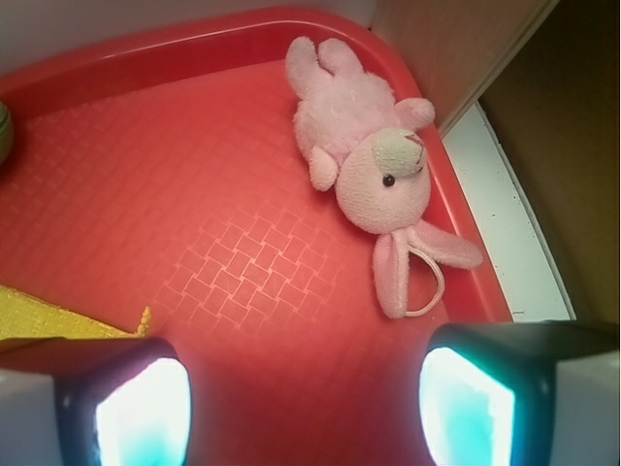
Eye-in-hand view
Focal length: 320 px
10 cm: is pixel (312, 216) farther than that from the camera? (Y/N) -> Y
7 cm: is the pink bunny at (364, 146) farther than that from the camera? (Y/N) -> Y
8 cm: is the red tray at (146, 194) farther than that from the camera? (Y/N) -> Y
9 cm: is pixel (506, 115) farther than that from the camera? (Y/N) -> Y
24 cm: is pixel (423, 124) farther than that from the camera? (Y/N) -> N
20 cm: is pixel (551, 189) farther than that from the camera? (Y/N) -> N
